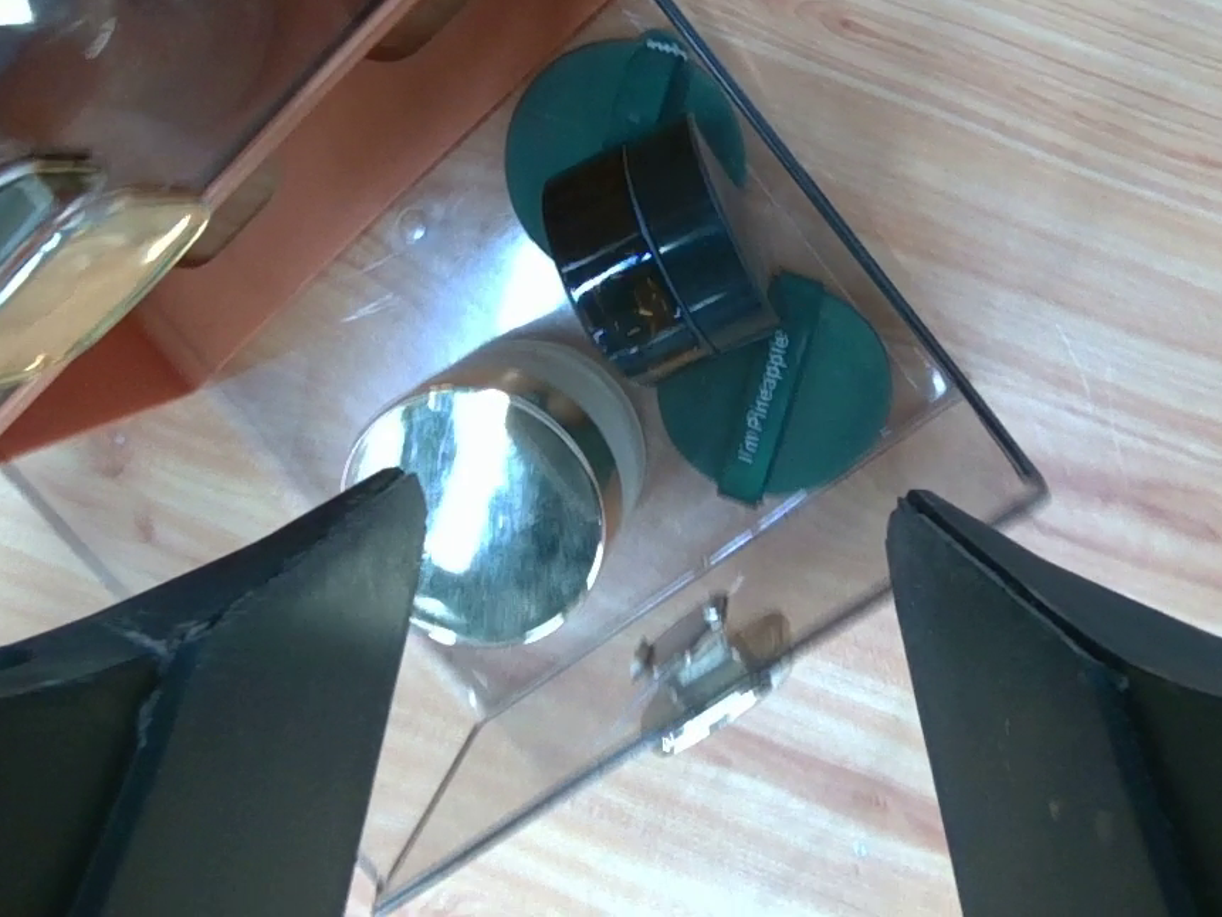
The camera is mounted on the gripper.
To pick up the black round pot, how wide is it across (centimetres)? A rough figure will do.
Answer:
3 cm
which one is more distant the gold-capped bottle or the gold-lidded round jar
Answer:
the gold-lidded round jar
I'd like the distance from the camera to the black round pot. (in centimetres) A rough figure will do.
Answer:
16 cm
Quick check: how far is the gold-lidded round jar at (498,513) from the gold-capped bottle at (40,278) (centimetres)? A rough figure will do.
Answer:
8 cm
